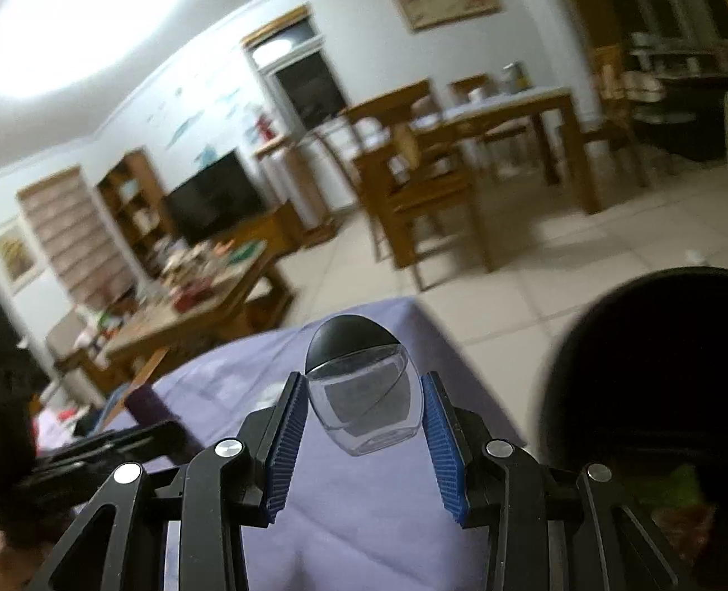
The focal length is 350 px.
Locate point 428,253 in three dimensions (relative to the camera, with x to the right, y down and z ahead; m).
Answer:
(0.397, -0.256, 2.088)

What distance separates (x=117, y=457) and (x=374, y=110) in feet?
4.73

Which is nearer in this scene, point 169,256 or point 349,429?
point 349,429

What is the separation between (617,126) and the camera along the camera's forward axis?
1.61m

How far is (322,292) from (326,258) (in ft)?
1.95

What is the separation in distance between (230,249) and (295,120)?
1.73 meters

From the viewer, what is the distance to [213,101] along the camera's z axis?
2.90 m

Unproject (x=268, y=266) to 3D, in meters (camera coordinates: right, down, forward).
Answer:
(-0.624, -0.193, 2.197)

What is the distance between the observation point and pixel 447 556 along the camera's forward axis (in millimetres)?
143

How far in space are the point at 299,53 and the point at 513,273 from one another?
9.471 feet

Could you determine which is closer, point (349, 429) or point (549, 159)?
point (349, 429)

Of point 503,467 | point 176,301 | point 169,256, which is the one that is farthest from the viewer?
point 169,256

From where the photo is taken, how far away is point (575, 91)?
2245 mm

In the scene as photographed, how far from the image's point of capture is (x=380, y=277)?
2.07 meters

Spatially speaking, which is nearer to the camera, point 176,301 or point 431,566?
point 431,566

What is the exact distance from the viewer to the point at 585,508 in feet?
0.17

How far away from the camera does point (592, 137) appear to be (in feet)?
5.57

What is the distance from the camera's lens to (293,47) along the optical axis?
2.70m

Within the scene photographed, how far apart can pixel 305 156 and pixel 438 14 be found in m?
1.97

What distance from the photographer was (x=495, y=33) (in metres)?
2.38

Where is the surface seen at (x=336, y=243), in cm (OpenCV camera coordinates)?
(-23.4, -44.7, 295.7)

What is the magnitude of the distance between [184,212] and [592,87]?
13.781 ft

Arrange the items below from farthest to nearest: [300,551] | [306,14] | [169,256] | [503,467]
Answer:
[169,256]
[306,14]
[300,551]
[503,467]
